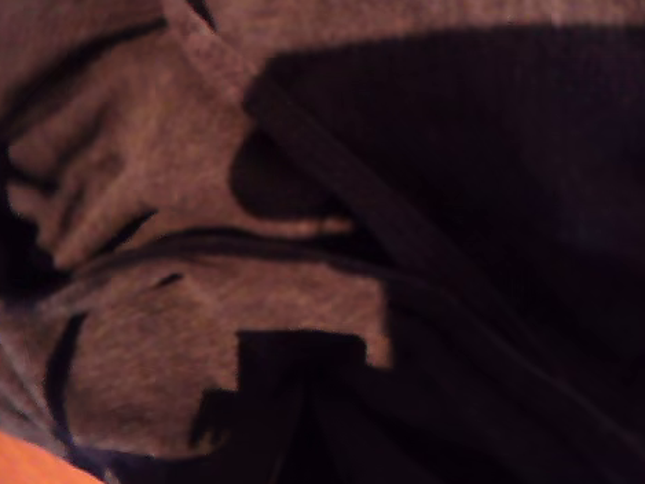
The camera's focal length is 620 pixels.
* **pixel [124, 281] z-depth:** 12.8cm.
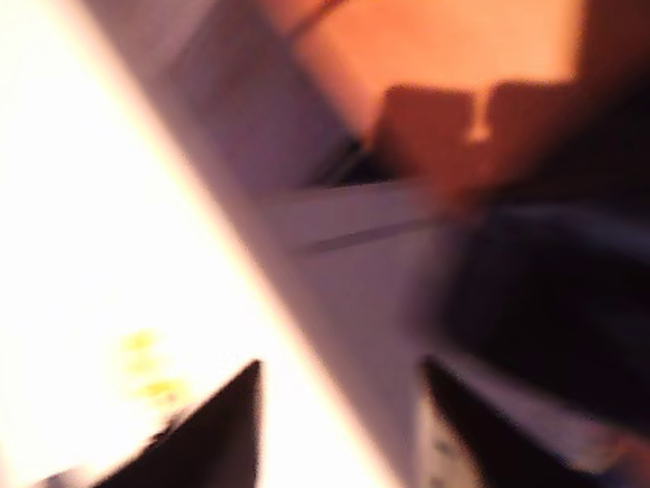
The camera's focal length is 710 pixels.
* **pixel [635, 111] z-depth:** 19.4cm.
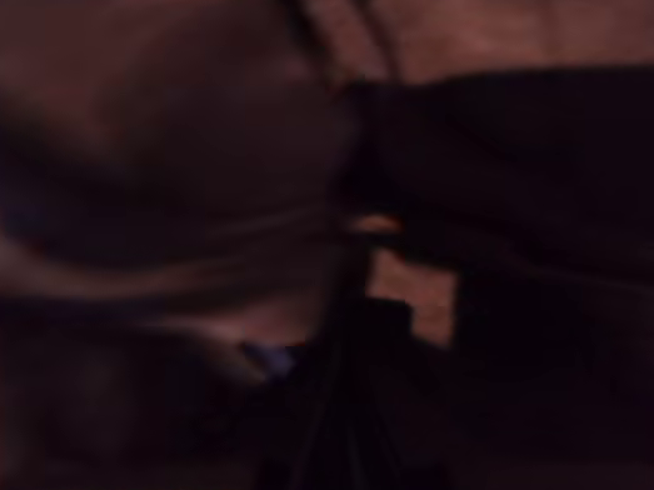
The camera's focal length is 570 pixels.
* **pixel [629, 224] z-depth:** 11.1cm.
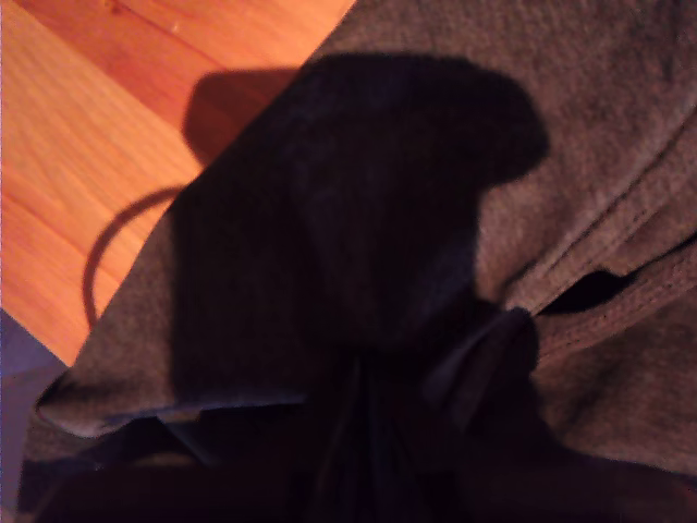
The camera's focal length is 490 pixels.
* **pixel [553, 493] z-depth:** 5.4cm.
